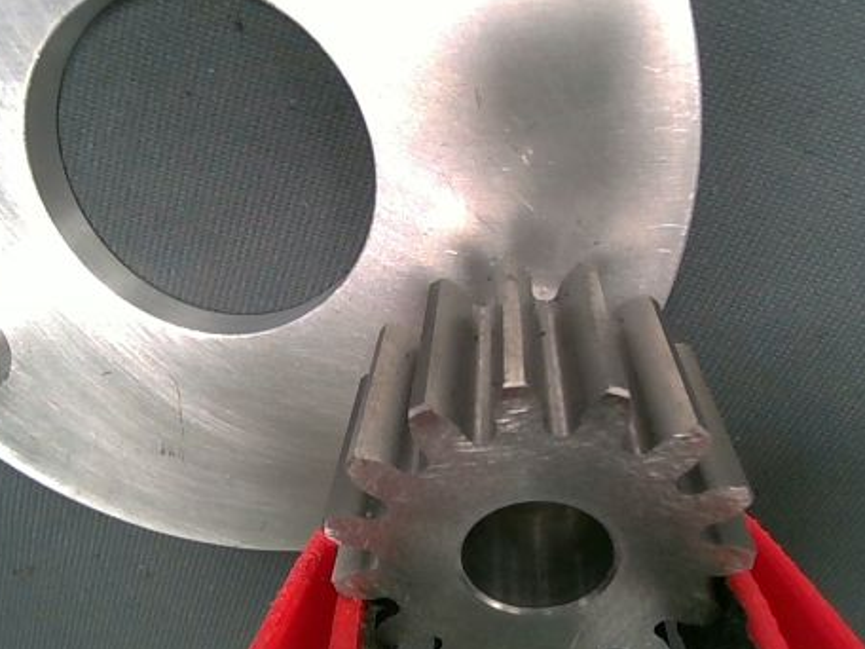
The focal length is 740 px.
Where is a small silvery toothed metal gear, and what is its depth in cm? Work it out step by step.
Position in the image: (543, 496)
Edges: (330, 502), (736, 460)
Span in pixels = sqrt((736 - 330)**2 + (502 - 460)**2) = 408 px
Real span ~ 3.9 cm
Depth = focal length * real span / span in pixels = 740 * 3.9 / 408 = 7.1 cm
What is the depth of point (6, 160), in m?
0.10
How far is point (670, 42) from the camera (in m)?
0.09
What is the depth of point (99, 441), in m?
0.12
